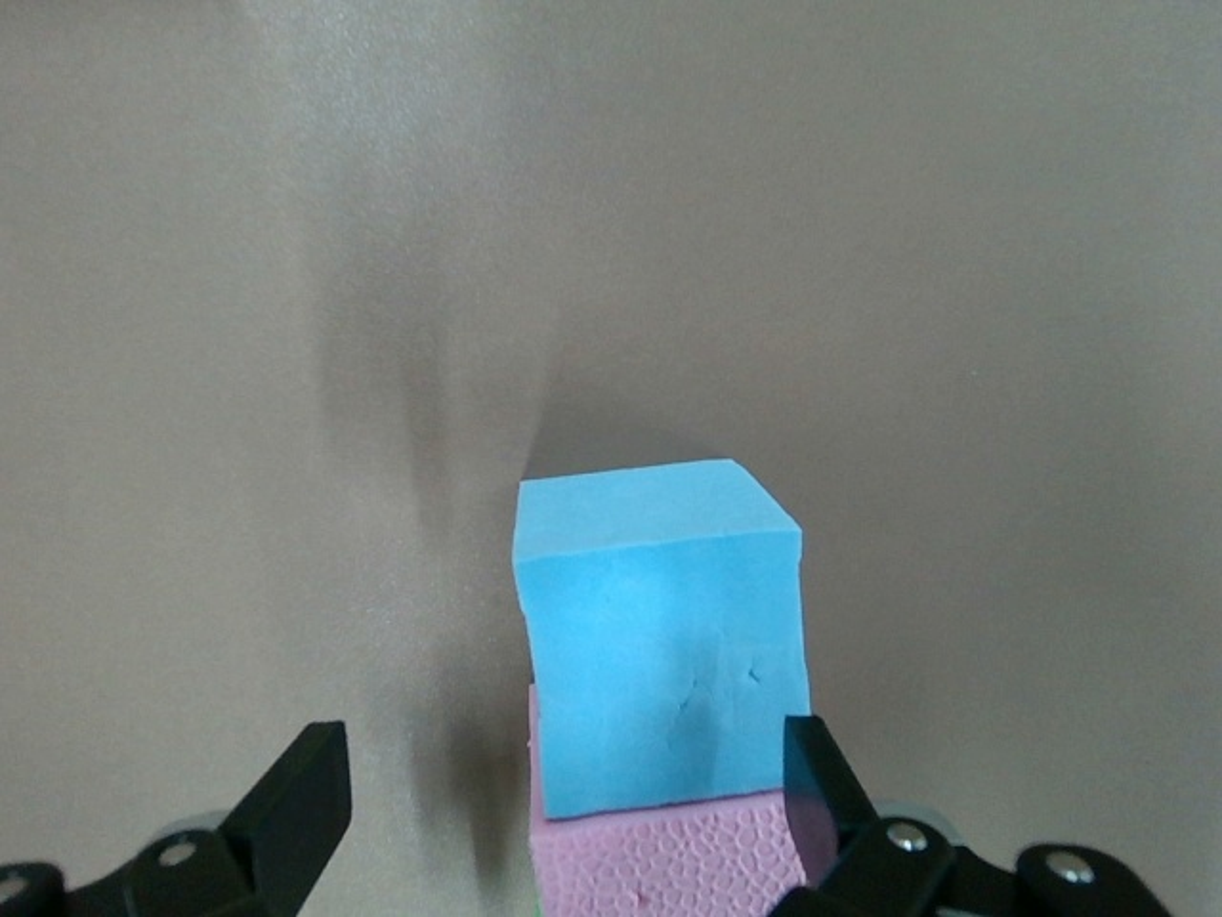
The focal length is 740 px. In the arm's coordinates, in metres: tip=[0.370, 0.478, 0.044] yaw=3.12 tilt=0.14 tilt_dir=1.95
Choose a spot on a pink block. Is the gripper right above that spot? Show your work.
Pink block: at (669, 870)
Spot straight below the gripper: (567, 730)
Gap right in the picture ≈ 0.019 m
Gap up in the picture ≈ -0.018 m
Picture right, in the arm's axes = (cos(yaw), sin(yaw)) = (cos(3.12), sin(3.12)) = (-1.000, 0.022)
Picture up, in the arm's axes = (-sin(yaw), cos(yaw)) = (-0.022, -1.000)
Move = gap right × picture right + gap up × picture up = 0.019 × (-1.000, 0.022) + (-0.018) × (-0.022, -1.000) = (-0.019, 0.018) m
New position = tip + move = (0.370, 0.478) + (-0.019, 0.018) = (0.351, 0.496) m
Distance to move = √((-0.019)² + 0.018²) = 0.026 m
Lined up (within 0.02 m)? 0.026 ≥ 0.02, so no
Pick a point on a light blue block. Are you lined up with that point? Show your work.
Light blue block: at (659, 633)
Spot straight below the gripper: (567, 730)
Gap right in the picture ≈ 0.018 m
Gap up in the picture ≈ 0.031 m
Picture right, in the arm's axes = (cos(yaw), sin(yaw)) = (cos(3.12), sin(3.12)) = (-1.000, 0.022)
Picture up, in the arm's axes = (-sin(yaw), cos(yaw)) = (-0.022, -1.000)
Move = gap right × picture right + gap up × picture up = 0.018 × (-1.000, 0.022) + 0.031 × (-0.022, -1.000) = (-0.019, -0.031) m
New position = tip + move = (0.370, 0.478) + (-0.019, -0.031) = (0.351, 0.447) m
Distance to move = √((-0.019)² + (-0.031)²) = 0.036 m
Lined up (within 0.02 m)? 0.036 ≥ 0.02, so no
